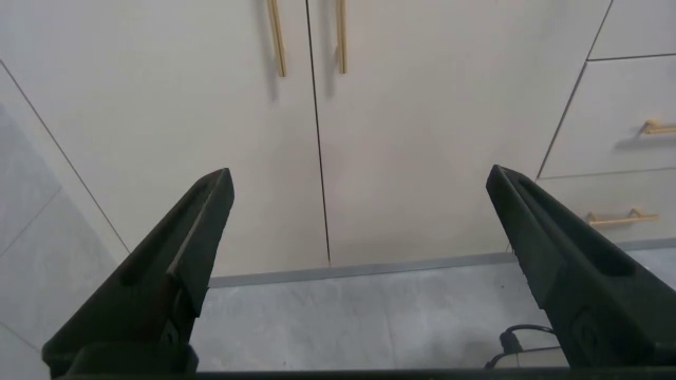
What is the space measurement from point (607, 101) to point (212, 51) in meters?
0.61

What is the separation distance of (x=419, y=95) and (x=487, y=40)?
0.374 ft

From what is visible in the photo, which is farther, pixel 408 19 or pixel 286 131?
pixel 286 131

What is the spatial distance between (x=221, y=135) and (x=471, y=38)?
15.31 inches

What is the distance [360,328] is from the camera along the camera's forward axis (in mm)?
783

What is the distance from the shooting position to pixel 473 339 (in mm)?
751

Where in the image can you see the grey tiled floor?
(369, 316)

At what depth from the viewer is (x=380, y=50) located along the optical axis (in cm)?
46.9

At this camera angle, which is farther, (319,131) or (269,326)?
(269,326)

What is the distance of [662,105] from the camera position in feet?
1.85

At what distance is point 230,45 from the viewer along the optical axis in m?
0.45

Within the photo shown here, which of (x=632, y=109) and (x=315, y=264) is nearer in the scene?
(x=632, y=109)

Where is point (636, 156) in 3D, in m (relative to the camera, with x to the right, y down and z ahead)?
(0.555, -0.069, 0.628)

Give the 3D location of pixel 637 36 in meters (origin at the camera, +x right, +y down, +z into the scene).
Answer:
(0.430, -0.224, 0.485)

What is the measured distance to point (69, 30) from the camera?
0.43 meters

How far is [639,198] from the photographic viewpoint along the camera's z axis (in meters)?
0.71

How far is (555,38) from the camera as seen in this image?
477 millimetres

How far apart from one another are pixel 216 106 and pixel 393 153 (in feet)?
0.95
